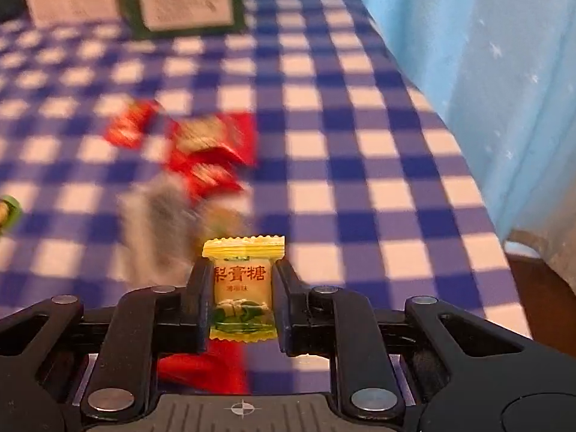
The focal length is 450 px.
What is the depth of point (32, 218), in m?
0.299
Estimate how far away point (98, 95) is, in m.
0.404
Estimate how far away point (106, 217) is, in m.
0.298
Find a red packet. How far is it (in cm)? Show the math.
Position in the image: (128, 130)
Endpoints: (119, 146), (141, 100)
Span in the image = √((141 − 119)² + (146 − 100)²) = 51 px
Physical span ≈ 4.2 cm
Distance from the camera = focal length × physical span / span in the image = 450 × 4.2 / 51 = 37.1 cm
